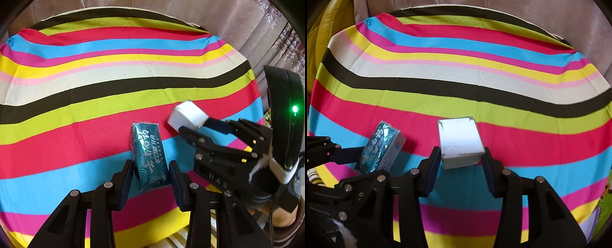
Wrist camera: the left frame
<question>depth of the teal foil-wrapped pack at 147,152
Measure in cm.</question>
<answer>10.7 cm</answer>
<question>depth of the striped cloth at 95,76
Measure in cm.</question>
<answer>22.0 cm</answer>
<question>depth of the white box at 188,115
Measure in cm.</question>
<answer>15.1 cm</answer>
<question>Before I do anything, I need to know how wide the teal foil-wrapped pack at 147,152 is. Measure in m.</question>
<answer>0.030 m</answer>
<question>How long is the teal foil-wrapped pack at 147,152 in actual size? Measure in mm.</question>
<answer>66 mm</answer>
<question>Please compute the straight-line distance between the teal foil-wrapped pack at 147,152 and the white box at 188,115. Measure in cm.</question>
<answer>8.0 cm</answer>
